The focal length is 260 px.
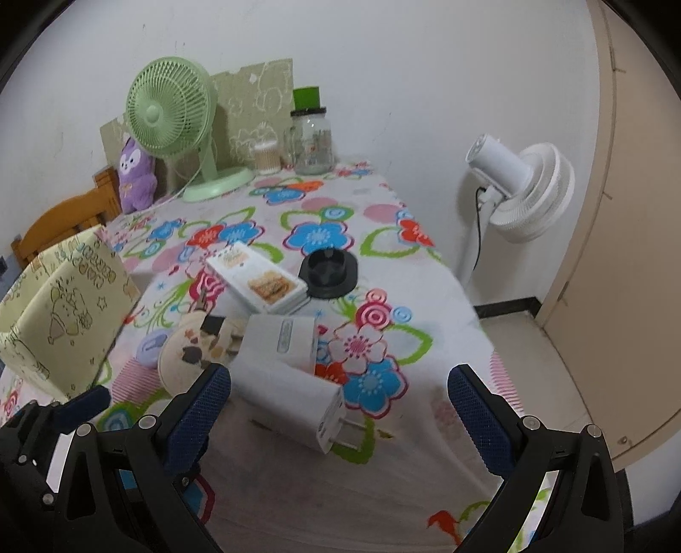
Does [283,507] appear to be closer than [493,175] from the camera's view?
Yes

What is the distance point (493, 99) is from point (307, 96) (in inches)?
20.97

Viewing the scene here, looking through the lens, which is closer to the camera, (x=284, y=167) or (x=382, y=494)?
(x=382, y=494)

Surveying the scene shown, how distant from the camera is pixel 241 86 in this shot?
1.503ft

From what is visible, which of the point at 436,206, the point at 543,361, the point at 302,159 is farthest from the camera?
the point at 543,361

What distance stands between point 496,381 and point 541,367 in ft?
3.65

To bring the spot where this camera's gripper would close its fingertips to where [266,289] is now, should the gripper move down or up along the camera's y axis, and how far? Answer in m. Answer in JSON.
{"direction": "up", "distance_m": 0.038}

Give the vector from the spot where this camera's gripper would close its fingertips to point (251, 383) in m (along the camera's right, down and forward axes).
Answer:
(-0.043, 0.008, -0.014)

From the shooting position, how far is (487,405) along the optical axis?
0.07 meters

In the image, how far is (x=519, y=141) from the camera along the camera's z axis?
1.873 feet

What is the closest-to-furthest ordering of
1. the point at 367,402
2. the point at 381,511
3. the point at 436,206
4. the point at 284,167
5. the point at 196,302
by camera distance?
the point at 381,511
the point at 367,402
the point at 196,302
the point at 284,167
the point at 436,206

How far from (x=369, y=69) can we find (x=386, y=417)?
27.17 inches

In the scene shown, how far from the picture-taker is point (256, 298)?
198mm

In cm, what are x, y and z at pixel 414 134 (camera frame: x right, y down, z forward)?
(20.0, -41.2, 58.0)

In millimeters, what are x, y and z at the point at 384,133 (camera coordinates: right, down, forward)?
(116, -404, 576)

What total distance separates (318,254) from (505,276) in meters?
1.02

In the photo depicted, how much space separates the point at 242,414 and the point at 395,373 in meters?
0.10

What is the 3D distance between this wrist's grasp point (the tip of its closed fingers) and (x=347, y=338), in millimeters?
60

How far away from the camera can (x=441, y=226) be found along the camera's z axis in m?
0.77

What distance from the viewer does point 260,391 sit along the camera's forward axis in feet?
0.37

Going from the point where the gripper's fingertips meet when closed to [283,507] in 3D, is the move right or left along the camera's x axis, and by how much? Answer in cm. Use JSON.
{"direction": "left", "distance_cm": 3.0}

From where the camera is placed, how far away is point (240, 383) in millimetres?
116

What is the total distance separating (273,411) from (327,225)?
0.26 meters

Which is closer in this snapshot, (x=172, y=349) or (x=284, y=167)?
(x=172, y=349)

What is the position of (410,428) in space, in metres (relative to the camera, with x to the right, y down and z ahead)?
(0.042, 0.080, 0.134)

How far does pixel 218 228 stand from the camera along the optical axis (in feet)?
1.15

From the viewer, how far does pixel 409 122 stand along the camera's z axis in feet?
1.83
